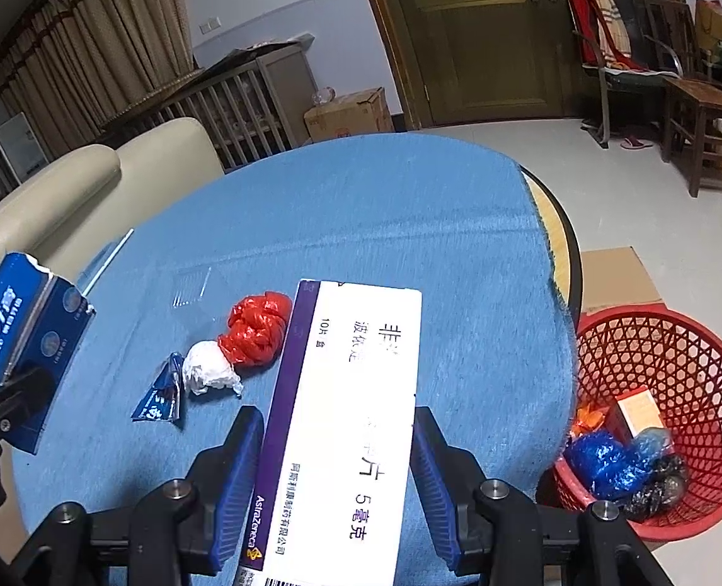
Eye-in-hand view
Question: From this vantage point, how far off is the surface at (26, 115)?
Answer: about 277.9 centimetres

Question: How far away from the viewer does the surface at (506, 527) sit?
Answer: about 6.4 centimetres

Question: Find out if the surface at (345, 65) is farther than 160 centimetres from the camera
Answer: yes

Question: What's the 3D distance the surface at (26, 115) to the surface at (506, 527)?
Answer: about 507.8 centimetres

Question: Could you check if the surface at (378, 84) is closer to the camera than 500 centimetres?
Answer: yes

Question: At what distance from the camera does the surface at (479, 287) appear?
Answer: about 34.9 centimetres

